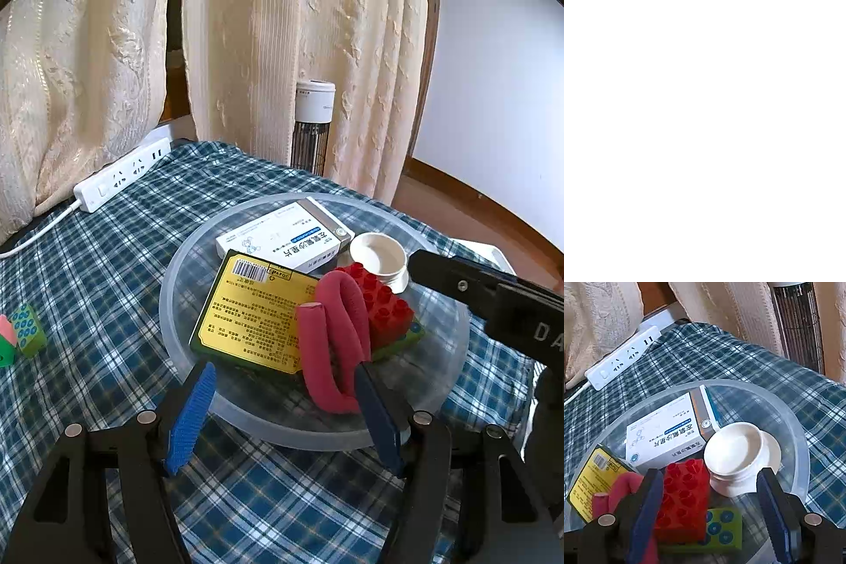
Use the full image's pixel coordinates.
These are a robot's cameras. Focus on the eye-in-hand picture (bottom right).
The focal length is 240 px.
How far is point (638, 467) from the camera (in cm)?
20.9
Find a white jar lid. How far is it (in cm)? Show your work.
Location: (737, 449)
Endpoints: (706, 466), (780, 448)
Size in the image = √((780 − 706)² + (466 − 448)²) = 76 px
Actual size ≈ 5.9 cm
Distance from the camera = focal length × actual size / size in the image = 240 × 5.9 / 76 = 18.6 cm
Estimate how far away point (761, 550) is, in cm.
10.9
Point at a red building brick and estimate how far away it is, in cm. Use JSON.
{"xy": [685, 499], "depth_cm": 14.7}
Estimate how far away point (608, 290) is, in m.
0.362
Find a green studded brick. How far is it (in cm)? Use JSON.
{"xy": [723, 530], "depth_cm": 14.4}
